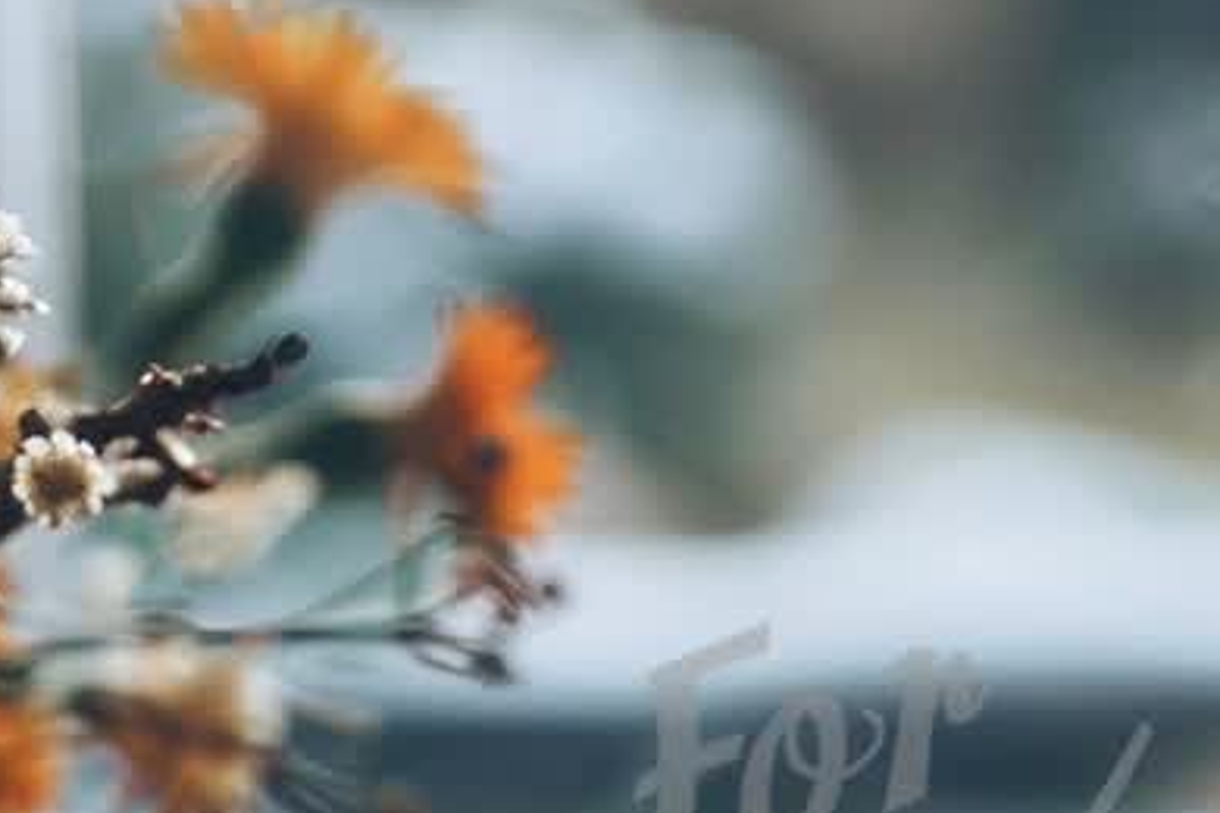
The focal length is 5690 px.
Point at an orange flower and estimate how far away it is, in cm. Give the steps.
Location: (320, 107)
Edges: (170, 26), (480, 198)
Size in pixels = √((480 − 170)² + (198 − 26)²) = 355 px
Actual size ≈ 4.2 cm
Depth = focal length × actual size ÷ size in pixels = 5690 × 4.2 ÷ 355 = 67.3 cm
